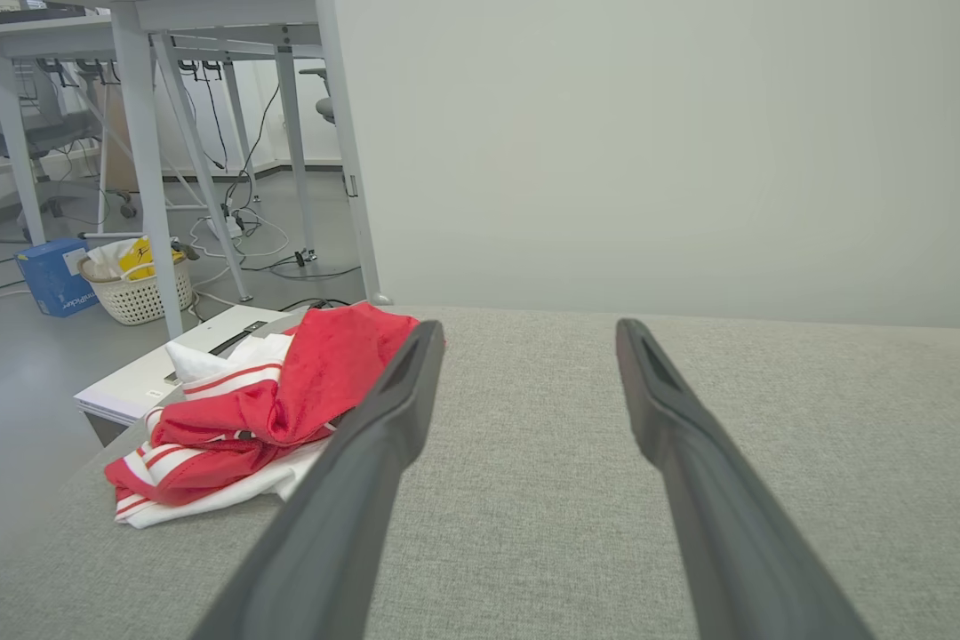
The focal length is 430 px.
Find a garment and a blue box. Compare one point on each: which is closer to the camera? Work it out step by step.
Garment: at (269, 396), depth ~ 25.4 cm
Blue box: at (60, 290), depth ~ 121.4 cm
Compare the depths: 25.4 < 121.4
Closer: garment
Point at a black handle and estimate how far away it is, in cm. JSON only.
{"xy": [767, 594], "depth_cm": 5.0}
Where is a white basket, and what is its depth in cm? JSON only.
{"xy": [127, 296], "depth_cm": 115.2}
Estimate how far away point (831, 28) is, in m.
0.502
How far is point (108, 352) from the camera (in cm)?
108.9
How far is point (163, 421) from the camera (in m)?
0.252
